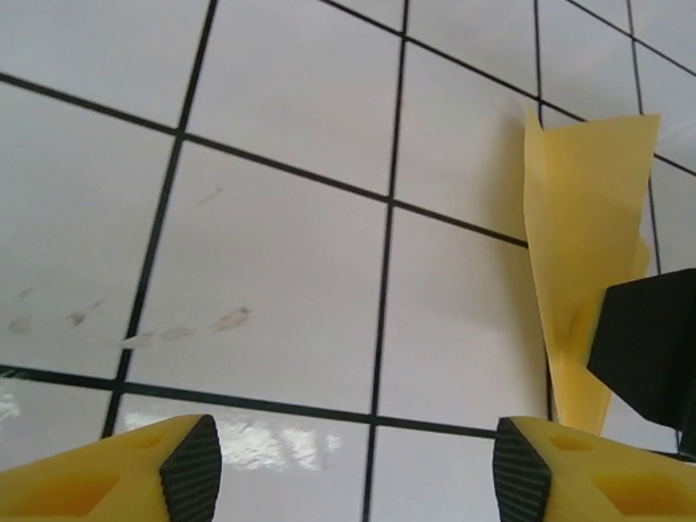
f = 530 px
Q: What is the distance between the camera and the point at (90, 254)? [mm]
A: 185 millimeters
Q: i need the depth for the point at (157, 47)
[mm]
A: 216 millimeters
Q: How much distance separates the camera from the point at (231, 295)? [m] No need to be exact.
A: 0.20 meters
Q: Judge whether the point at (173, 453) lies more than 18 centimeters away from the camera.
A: no
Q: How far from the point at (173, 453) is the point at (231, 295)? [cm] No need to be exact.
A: 13 centimeters
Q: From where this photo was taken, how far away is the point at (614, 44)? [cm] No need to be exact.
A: 38 centimeters
